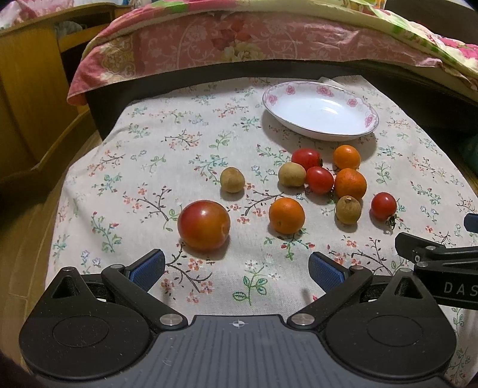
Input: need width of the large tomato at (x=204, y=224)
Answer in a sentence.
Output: To grasp the large tomato at (x=204, y=224), the gripper must open about 4.2cm.
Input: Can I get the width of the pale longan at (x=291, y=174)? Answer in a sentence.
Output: The pale longan at (x=291, y=174) is approximately 2.9cm in width.
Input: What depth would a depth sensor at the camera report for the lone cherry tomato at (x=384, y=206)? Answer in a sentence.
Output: Measured from the camera, the lone cherry tomato at (x=384, y=206) is 18.6cm away.
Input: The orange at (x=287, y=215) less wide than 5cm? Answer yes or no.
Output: yes
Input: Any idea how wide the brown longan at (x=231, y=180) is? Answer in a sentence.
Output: The estimated width of the brown longan at (x=231, y=180) is 2.5cm.
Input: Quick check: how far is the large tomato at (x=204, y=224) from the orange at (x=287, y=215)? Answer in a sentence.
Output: The straight-line distance between the large tomato at (x=204, y=224) and the orange at (x=287, y=215) is 6.9cm.
